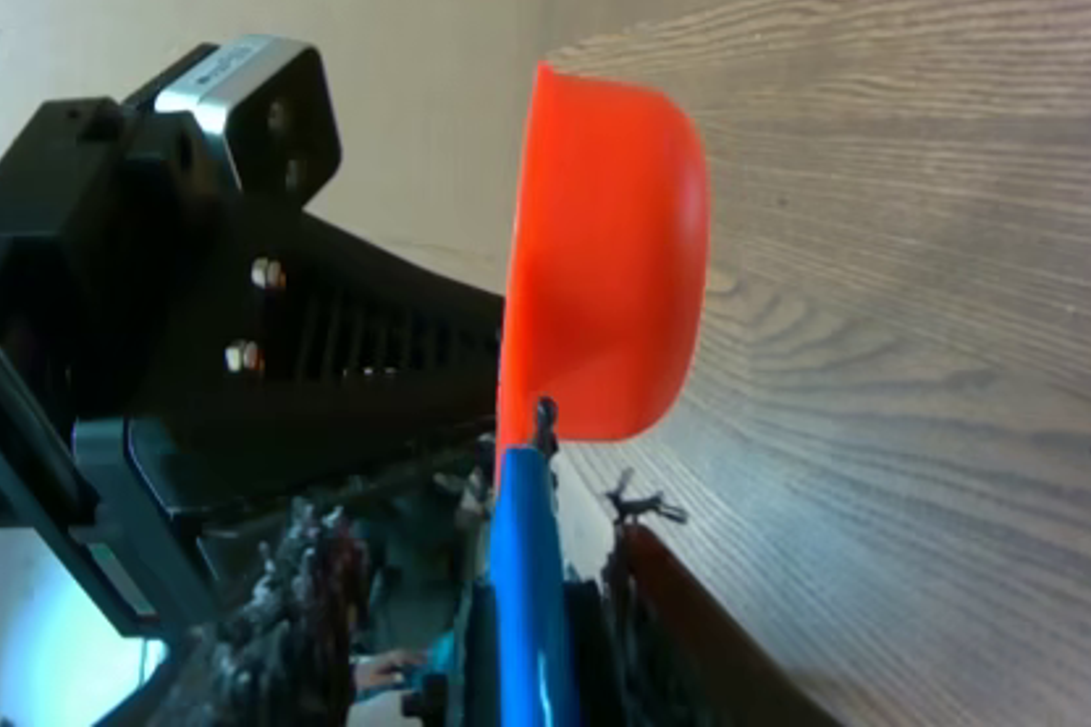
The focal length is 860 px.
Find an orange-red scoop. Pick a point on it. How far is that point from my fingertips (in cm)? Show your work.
Where the fingertips would meet: pixel (486, 563), depth ≈ 9.5 cm
Orange-red scoop: pixel (614, 187), depth ≈ 13.3 cm
Forward = object depth - fingertip depth = 13.3 - 9.5 = 3.8 cm
Right of the fingertips ≈ 2.0 cm
Down from the fingertips ≈ -4.5 cm
Total distance = √(forward² + right² + down²) = √(3.8² + 2.0² + (-4.5)²) = 6.2 cm
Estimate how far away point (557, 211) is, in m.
0.131
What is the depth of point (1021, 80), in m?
0.309
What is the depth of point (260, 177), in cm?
19.2
